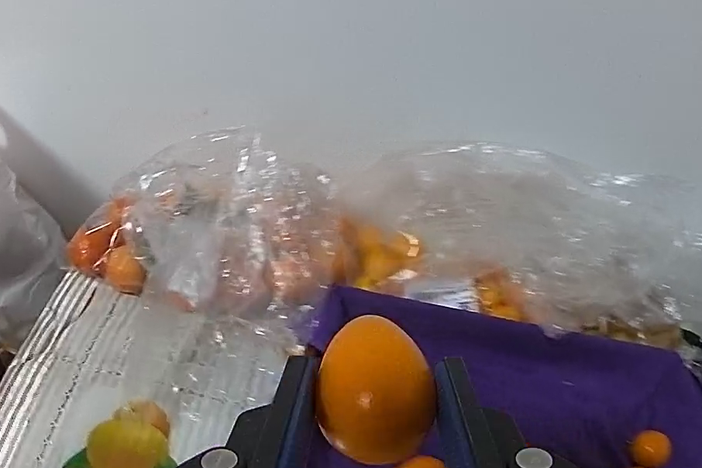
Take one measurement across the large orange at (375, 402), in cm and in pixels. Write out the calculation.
Actual span ≈ 3.8 cm
Opposite edges: (375, 315), (375, 465)
Apparent span = 465 - 315 = 150 px
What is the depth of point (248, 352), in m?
0.335
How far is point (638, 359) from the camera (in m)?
0.363
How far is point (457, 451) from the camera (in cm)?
8.6
